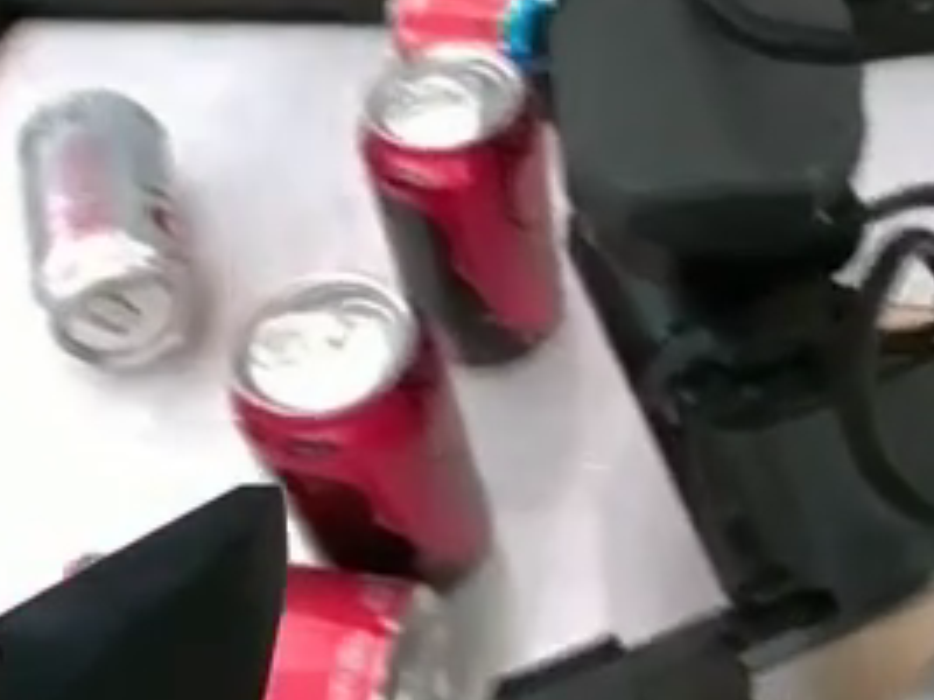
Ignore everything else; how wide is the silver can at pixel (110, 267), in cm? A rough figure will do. about 6 centimeters
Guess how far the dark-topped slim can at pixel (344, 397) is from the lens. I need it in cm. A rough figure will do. about 32 centimeters
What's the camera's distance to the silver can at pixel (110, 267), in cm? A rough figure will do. about 45 centimeters
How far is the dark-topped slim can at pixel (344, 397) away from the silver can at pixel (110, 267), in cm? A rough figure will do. about 18 centimeters
